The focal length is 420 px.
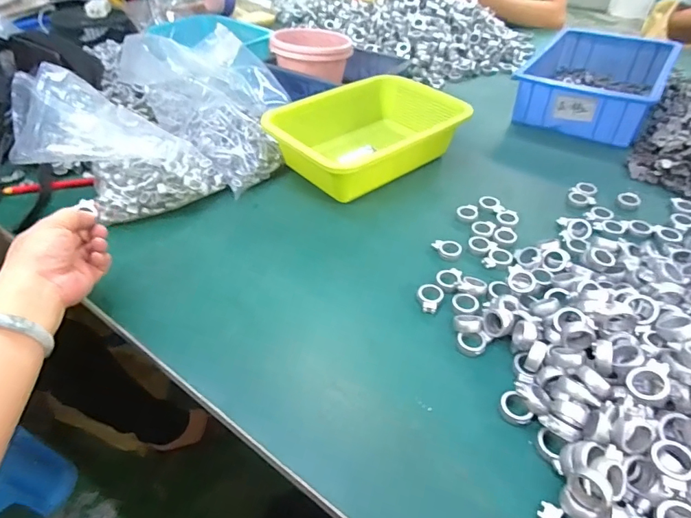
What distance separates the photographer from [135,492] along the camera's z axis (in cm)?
91.4

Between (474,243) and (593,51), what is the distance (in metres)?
0.595

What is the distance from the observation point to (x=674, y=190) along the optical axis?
565 millimetres

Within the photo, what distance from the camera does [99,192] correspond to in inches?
21.06

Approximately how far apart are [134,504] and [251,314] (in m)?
0.764

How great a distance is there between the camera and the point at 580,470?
11.38 inches

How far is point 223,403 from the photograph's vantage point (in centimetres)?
36.8

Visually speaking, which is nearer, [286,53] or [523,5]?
[286,53]

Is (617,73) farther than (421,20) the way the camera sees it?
No

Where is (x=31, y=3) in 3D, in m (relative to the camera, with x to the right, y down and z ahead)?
(-0.726, -0.591, 0.980)

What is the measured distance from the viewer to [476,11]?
3.116ft

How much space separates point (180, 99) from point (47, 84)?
0.771ft

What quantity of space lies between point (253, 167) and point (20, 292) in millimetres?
327

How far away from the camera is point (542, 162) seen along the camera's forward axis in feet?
2.114

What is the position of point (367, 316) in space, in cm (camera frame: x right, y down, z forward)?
(2.2, 5.7, 42.4)

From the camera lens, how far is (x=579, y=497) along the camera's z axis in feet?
0.933

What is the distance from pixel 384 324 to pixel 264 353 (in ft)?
0.389

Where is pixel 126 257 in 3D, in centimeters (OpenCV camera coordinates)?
(-25.7, -0.1, 49.8)

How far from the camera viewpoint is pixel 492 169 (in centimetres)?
64.0

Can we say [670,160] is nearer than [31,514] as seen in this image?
Yes

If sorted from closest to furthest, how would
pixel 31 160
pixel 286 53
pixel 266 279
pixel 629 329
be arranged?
pixel 629 329 < pixel 266 279 < pixel 31 160 < pixel 286 53

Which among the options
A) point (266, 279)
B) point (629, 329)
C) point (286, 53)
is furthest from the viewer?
point (286, 53)

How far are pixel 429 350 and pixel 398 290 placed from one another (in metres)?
0.076
